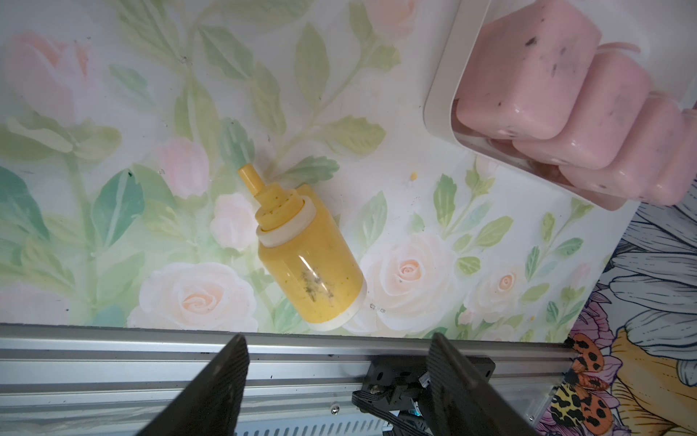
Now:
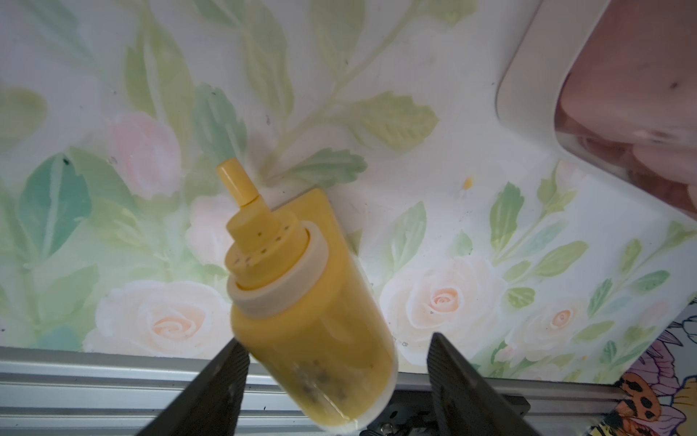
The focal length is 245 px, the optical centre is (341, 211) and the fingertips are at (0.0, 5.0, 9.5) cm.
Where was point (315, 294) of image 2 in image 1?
[310, 229]
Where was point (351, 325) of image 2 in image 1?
[333, 249]
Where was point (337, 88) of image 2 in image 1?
[315, 115]
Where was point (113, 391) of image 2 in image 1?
[146, 365]
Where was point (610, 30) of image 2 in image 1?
[474, 73]
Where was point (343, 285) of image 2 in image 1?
[327, 226]
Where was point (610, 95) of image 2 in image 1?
[478, 110]
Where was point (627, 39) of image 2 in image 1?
[481, 78]
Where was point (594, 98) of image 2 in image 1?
[472, 113]
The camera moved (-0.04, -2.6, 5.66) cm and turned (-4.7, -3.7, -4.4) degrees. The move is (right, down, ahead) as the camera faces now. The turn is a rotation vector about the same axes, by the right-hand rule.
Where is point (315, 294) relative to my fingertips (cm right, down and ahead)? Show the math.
Match in image 1: (310, 229)
Lens distortion: small
With the camera's turn undone = (310, 229) rotated by (4.7, 3.7, 4.4) degrees = (326, 207)
Disparity in y = 207 - 294 = -87 px
Pixels from centre = 207 - 211 = -4 px
Depth = (focal length × move down - pixels from centre × move ahead) / disparity = (245 × (-2.6) - (-4) × 5.66) / (-87) = (-637 - (-22.64)) / (-87) = -614.36 / (-87) = 7.1 cm
Right of the camera = (x - centre x) × depth / focal length = (315 - 341) × 7.1 / 245 = -0.8 cm
Down from the camera = (y - centre y) × depth / focal length = (294 - 211) × 7.1 / 245 = 2.4 cm
From the fingertips = (right, down, depth) - fingertips = (-0.8, 2.4, 7.1) - (0.0, 5.0, 9.5) = (-0.8, -2.6, -2.4) cm
Would closing now pinch that exact spot? no
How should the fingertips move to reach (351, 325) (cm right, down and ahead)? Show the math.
Match in image 1: (333, 249)
Lens distortion: small
With the camera's turn undone = (333, 249) rotated by (4.7, 3.7, 4.4) degrees = (347, 229)
Disparity in y = 229 - 325 = -96 px
Pixels from centre = 229 - 211 = 18 px
Depth = (focal length × move down - pixels from centre × move ahead) / disparity = (245 × (-2.6) - 18 × 5.66) / (-96) = (-637 - 101.88) / (-96) = -738.88 / (-96) = 7.7 cm
Right of the camera ≈ 0.3 cm
Down from the camera ≈ 3.3 cm
From the fingertips = (right, down, depth) - fingertips = (0.3, 3.3, 7.7) - (0.0, 5.0, 9.5) = (0.3, -1.7, -1.8) cm
Would closing now pinch that exact spot? no
